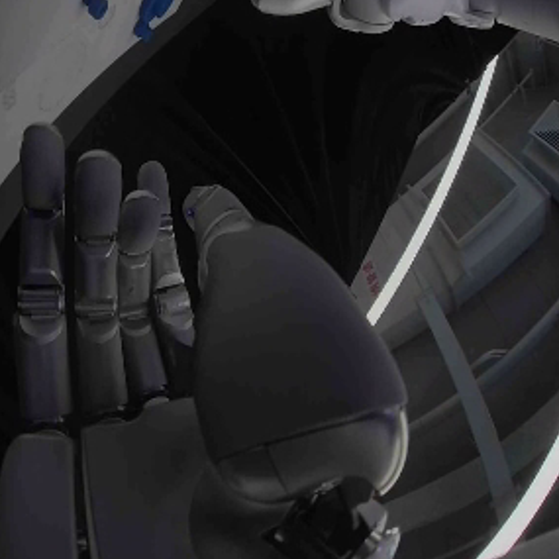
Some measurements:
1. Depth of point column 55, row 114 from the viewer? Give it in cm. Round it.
Approximately 17 cm.
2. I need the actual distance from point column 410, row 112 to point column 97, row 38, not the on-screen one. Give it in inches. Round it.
Approximately 54 in.
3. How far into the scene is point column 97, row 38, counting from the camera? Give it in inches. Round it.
Approximately 6 in.
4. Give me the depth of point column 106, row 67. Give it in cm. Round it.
Approximately 22 cm.
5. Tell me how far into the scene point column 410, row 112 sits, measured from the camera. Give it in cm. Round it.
Approximately 114 cm.
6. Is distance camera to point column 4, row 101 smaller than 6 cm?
No.
